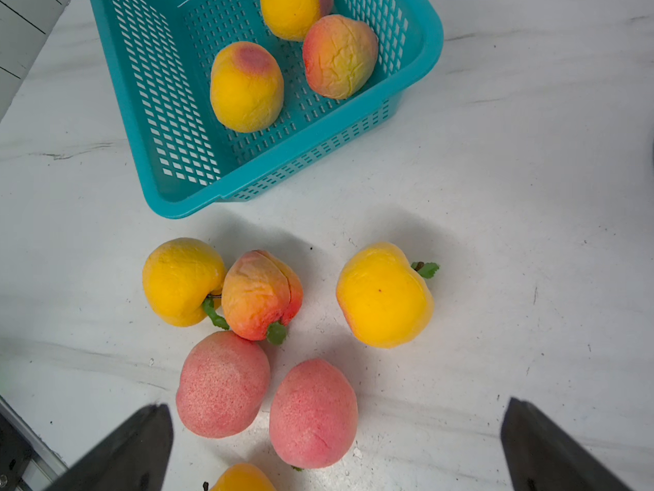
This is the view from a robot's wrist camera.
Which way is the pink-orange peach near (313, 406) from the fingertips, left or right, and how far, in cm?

left: 1.6 cm

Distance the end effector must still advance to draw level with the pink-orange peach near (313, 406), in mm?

113 mm

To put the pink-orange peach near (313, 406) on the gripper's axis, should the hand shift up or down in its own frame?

down

